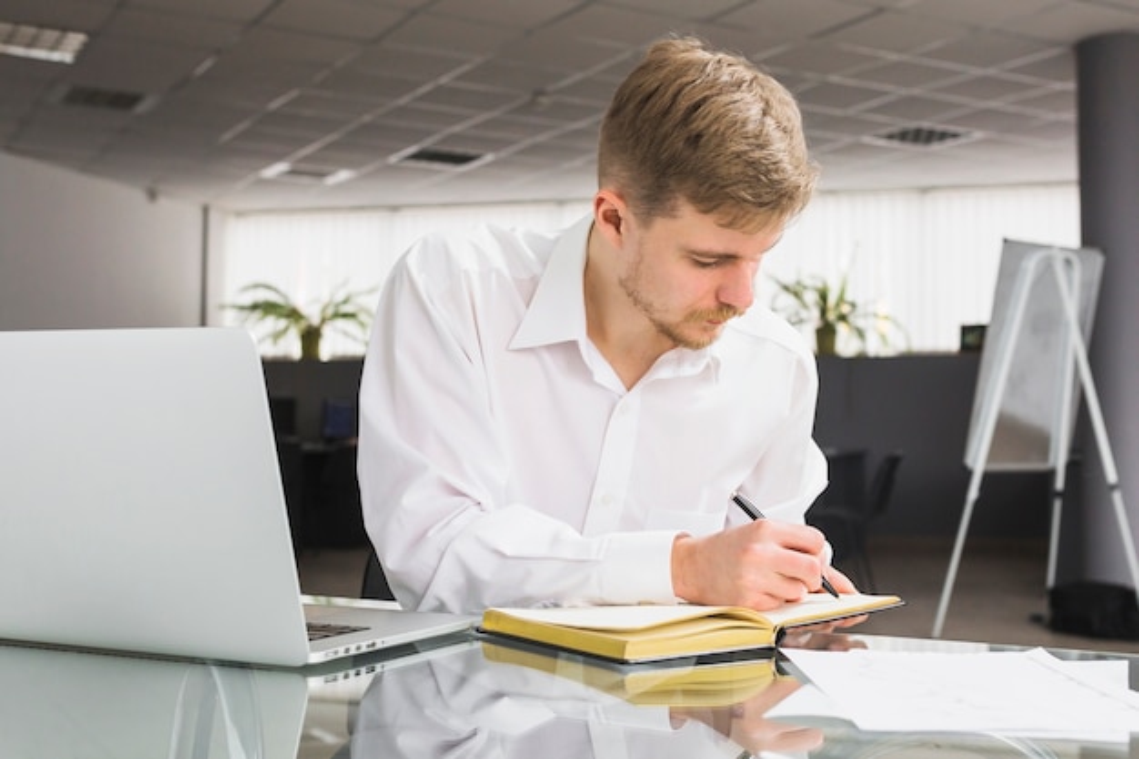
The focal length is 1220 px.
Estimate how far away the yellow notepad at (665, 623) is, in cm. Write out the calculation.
Opposite edges: (479, 625), (901, 604)
True span: about 37.3 cm
Span in the image = sqrt((901 - 479)^2 + (625 - 604)^2) = 423 px
Depth = focal length * true span / span in the image = 1220 * 37.3 / 423 = 107.6 cm
